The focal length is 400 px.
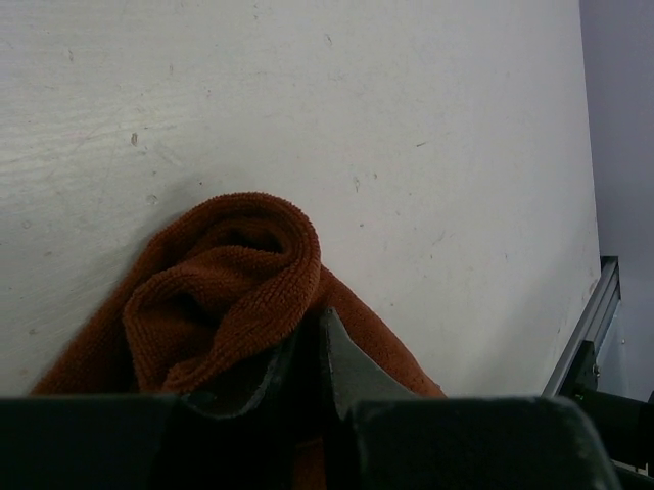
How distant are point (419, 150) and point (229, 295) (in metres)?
0.160

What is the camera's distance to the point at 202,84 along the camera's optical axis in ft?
0.446

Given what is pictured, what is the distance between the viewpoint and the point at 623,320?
638 millimetres

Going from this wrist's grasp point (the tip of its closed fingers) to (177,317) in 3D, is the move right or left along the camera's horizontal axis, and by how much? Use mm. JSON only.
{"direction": "left", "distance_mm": 36}

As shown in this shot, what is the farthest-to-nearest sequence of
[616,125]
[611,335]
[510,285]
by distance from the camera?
1. [611,335]
2. [616,125]
3. [510,285]

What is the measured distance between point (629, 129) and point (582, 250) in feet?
0.615

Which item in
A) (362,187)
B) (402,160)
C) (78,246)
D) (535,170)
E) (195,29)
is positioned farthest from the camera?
(535,170)

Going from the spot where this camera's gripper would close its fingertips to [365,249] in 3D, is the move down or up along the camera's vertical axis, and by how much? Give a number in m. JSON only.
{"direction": "up", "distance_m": 0.024}

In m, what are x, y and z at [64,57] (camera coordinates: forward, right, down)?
(0.108, -0.073, -0.052)

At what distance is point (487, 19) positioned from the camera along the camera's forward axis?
292 mm

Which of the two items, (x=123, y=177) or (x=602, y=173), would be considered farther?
(x=602, y=173)

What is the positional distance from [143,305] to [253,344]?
36 millimetres

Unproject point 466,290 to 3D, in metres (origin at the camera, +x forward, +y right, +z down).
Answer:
(0.273, 0.091, 0.029)

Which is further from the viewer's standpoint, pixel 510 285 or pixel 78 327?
pixel 510 285

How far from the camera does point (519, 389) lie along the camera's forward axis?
0.347 meters

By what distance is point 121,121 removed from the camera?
4.63 inches

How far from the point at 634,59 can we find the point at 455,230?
440mm

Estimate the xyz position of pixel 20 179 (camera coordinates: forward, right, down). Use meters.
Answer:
(0.101, -0.080, -0.018)

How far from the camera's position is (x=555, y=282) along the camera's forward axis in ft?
1.357

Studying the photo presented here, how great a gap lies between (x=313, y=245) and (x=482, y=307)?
0.712ft

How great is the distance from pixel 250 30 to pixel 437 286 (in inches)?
6.80

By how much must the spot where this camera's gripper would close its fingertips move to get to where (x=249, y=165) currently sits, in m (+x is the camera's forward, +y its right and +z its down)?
(0.002, -0.023, -0.055)

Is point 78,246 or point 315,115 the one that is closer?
point 78,246

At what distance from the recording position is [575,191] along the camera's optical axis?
462 mm

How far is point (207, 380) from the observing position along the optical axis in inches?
3.26

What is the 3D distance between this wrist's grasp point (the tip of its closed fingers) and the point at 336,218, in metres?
0.052

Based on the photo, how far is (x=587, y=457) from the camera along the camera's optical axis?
0.031m
